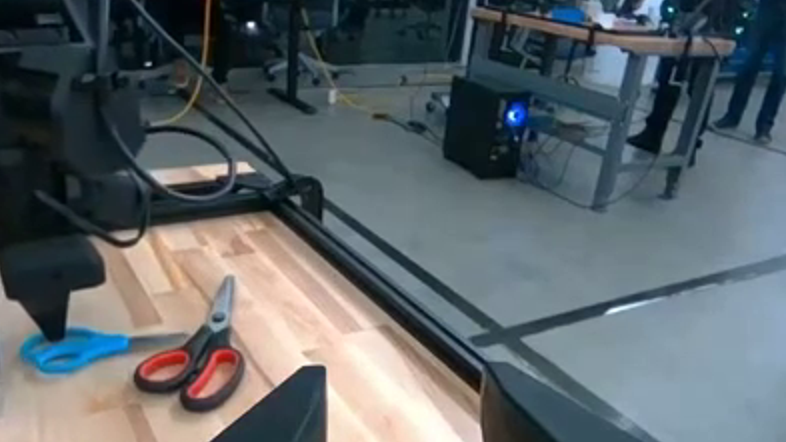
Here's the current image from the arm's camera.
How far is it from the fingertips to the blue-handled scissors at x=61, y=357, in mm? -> 447 mm
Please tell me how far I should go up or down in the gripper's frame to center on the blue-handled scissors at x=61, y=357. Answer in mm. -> down 162 mm
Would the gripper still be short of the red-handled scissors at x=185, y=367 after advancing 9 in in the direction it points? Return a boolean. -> true
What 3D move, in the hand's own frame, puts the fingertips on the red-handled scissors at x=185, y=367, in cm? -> left 13.7 cm; down 16.4 cm; forward 33.3 cm
